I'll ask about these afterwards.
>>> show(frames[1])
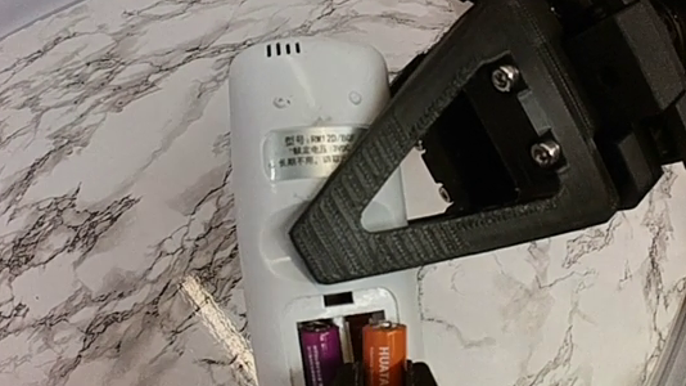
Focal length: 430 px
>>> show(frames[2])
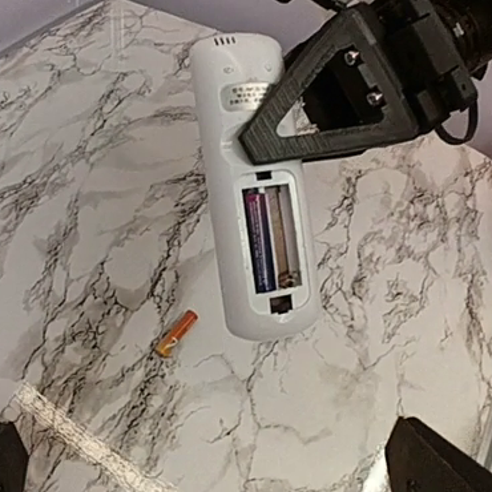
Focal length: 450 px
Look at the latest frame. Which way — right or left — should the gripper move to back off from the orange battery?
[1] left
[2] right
2
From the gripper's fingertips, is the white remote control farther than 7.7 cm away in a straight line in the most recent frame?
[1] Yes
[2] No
1
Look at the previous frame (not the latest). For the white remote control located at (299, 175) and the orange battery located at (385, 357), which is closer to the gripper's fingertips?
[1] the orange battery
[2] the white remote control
1
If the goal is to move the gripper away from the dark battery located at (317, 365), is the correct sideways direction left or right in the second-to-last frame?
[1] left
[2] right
2
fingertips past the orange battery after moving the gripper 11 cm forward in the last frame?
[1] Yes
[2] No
2
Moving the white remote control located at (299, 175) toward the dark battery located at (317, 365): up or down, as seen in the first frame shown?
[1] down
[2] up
1
